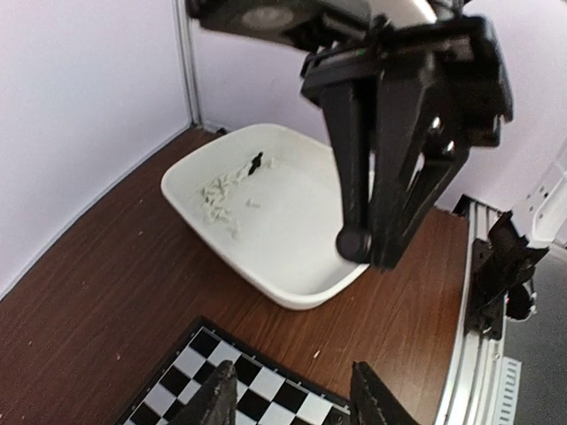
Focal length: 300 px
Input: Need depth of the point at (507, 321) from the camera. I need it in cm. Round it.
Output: The point at (507, 321) is at a depth of 38 cm.
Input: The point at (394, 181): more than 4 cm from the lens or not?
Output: Yes.
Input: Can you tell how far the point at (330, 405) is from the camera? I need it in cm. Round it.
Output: Along the camera's viewing axis, the point at (330, 405) is 30 cm out.
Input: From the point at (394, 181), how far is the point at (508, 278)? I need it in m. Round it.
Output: distance from the point at (394, 181) to the point at (508, 278) is roughly 0.37 m
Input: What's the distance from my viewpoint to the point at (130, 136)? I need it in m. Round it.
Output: In camera coordinates, the point at (130, 136) has a depth of 0.60 m.
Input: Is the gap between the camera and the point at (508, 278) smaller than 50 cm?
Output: Yes.
